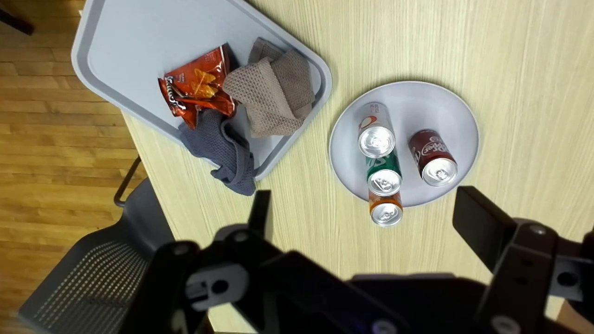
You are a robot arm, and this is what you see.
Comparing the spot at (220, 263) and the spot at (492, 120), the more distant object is the spot at (492, 120).
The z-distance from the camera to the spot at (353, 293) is 81 millimetres.
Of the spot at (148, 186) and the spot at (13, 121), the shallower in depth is the spot at (148, 186).
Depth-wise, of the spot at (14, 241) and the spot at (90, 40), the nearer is the spot at (90, 40).
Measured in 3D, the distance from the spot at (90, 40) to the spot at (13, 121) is 1420 millimetres.
